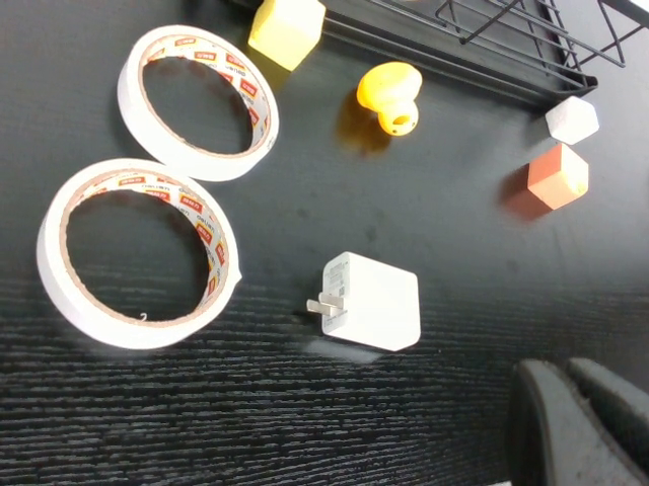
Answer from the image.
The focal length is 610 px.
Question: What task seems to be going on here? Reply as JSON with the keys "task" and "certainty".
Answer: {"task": "picking up or sorting small objects on a dark tabletop", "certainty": "low"}

Question: Along the viewing direction, how far away is the white charger plug at (370, 302) in mm?
Answer: 353 mm

Question: how far away is point (500, 354) from the camera in this shot
Use mm.
Answer: 451 mm

Question: Need depth of point (584, 390) from the camera. Use mm.
Answer: 98 mm

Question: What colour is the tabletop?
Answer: Black

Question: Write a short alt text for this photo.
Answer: Tape rolls and small objects on a dark table

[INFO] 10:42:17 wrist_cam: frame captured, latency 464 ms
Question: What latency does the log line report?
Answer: 464 ms

